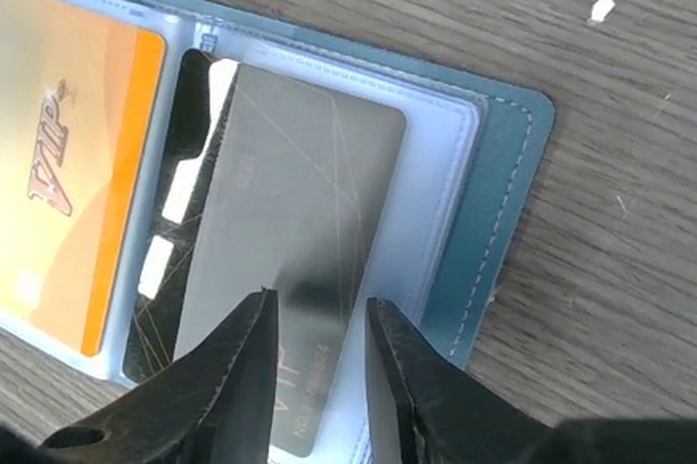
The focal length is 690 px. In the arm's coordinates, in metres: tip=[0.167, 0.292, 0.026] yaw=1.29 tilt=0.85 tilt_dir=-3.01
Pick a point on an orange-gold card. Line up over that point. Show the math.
Orange-gold card: at (56, 186)
Where the gripper would land: (324, 308)
Gap right in the picture: about -0.075 m
Gap up in the picture: about 0.026 m
Picture right, in the arm's axes = (cos(yaw), sin(yaw)) = (cos(1.29), sin(1.29)) = (0.277, 0.961)
Picture up, in the arm's axes = (-sin(yaw), cos(yaw)) = (-0.961, 0.277)
Move = gap right * picture right + gap up * picture up = -0.075 * (0.277, 0.961) + 0.026 * (-0.961, 0.277) = (-0.046, -0.065) m
Goal = tip + move = (0.167, 0.292) + (-0.046, -0.065) = (0.121, 0.227) m
Length of the move = sqrt((-0.046)^2 + (-0.065)^2) = 0.080 m
Lined up already (within 0.02 m)? 0.080 >= 0.02, so no
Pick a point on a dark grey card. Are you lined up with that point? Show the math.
Dark grey card: at (304, 186)
Where the gripper would land: (324, 308)
Gap right in the picture: about -0.004 m
Gap up in the picture: about 0.028 m
Picture right, in the arm's axes = (cos(yaw), sin(yaw)) = (cos(1.29), sin(1.29)) = (0.277, 0.961)
Picture up, in the arm's axes = (-sin(yaw), cos(yaw)) = (-0.961, 0.277)
Move = gap right * picture right + gap up * picture up = -0.004 * (0.277, 0.961) + 0.028 * (-0.961, 0.277) = (-0.028, 0.004) m
Goal = tip + move = (0.167, 0.292) + (-0.028, 0.004) = (0.139, 0.296) m
Length of the move = sqrt((-0.028)^2 + 0.004^2) = 0.028 m
Lined up (within 0.02 m)? 0.028 >= 0.02, so no
